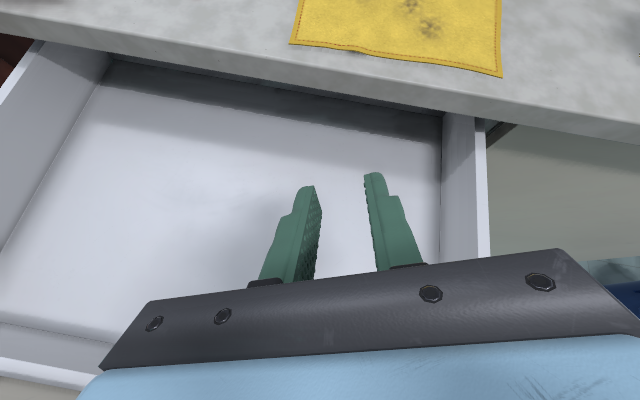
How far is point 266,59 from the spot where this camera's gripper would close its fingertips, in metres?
0.159

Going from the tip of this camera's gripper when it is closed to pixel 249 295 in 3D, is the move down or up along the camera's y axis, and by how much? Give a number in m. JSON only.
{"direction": "down", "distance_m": 0.029}

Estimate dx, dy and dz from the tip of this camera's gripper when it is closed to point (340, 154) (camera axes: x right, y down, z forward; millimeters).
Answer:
(16, -60, 206)

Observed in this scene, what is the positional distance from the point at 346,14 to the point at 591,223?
61.6 cm

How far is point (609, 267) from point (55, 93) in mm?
1814

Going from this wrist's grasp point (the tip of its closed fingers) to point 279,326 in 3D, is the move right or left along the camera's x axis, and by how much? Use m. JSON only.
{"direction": "left", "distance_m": 0.022}

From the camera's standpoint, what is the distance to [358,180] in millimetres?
347

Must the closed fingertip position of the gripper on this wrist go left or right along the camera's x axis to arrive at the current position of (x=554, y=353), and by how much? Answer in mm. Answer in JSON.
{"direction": "right", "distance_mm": 24}

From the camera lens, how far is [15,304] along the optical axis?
0.918 ft

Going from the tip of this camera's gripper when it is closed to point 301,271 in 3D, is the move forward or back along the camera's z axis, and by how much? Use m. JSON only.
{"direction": "back", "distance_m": 0.054}

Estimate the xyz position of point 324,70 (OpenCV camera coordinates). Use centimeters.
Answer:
(0.4, -11.7, 23.1)

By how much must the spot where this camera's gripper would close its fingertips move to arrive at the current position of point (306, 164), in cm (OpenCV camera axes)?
(-3.2, -4.5, 19.9)

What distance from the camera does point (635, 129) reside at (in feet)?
0.762

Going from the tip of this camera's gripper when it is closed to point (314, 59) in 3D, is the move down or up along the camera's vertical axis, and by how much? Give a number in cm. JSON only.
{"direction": "up", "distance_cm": 12.3}

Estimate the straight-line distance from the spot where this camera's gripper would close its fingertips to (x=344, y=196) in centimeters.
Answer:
18.7

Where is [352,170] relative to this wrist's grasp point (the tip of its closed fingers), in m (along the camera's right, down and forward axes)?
(0.032, -0.037, 0.199)

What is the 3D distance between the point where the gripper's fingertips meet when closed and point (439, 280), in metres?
0.098

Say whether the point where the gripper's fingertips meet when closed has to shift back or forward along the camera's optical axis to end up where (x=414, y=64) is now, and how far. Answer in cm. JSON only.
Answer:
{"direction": "forward", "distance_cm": 8.2}

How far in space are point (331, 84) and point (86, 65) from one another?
0.360 m

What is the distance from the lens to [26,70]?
0.289 meters
